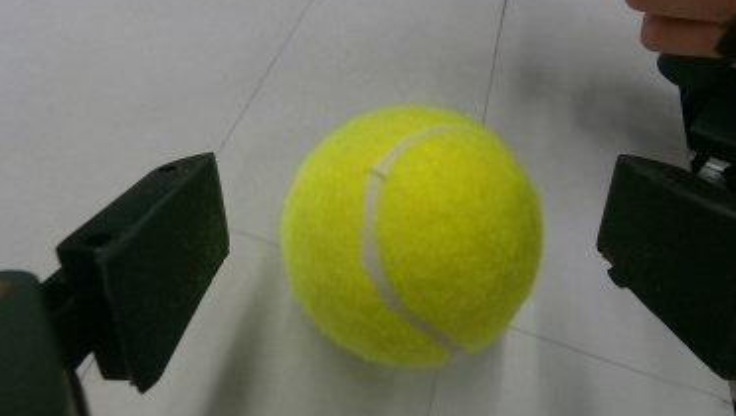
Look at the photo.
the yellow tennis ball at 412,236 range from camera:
8.3 cm
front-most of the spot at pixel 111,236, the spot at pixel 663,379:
the spot at pixel 111,236
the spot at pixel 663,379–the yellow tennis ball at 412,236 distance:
12.7 cm
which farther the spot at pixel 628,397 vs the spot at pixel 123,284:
the spot at pixel 628,397
